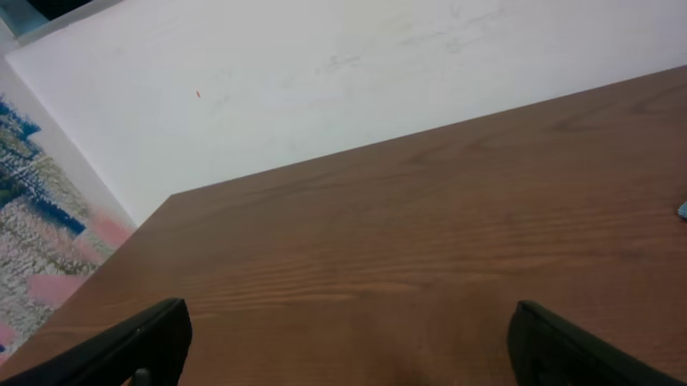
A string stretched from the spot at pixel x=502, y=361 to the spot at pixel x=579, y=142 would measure 31.7 cm.
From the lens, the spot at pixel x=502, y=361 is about 23.4 cm away.
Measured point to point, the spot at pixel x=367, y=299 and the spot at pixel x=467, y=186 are 19.5 cm apart.
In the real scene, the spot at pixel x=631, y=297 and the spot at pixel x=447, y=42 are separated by 42.3 cm, point to point.
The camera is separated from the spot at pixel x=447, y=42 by 53.2 cm.
